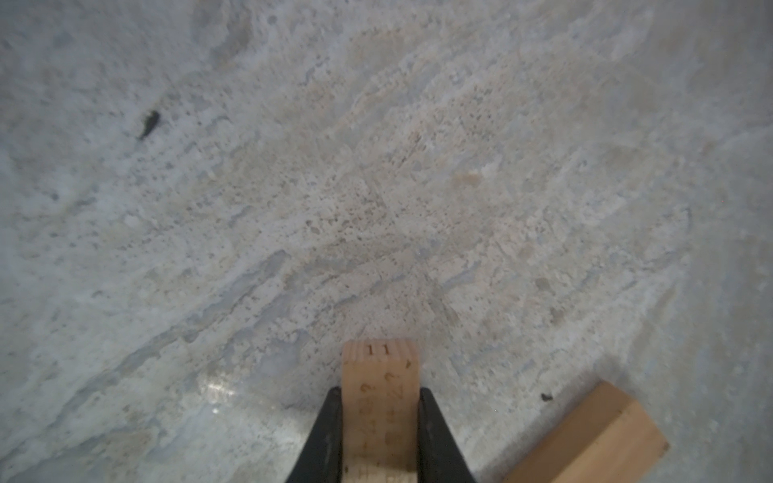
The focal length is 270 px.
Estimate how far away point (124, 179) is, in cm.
8.3
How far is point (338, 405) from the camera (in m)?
0.081
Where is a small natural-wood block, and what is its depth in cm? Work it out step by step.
Position in the image: (379, 379)
Edges: (343, 411), (417, 411)
Span in pixels = 417 - 343 = 74 px
Real span: about 2.2 cm
Distance = focal length * real span / span in pixels = 270 * 2.2 / 74 = 8.0 cm
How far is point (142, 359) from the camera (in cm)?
8.8
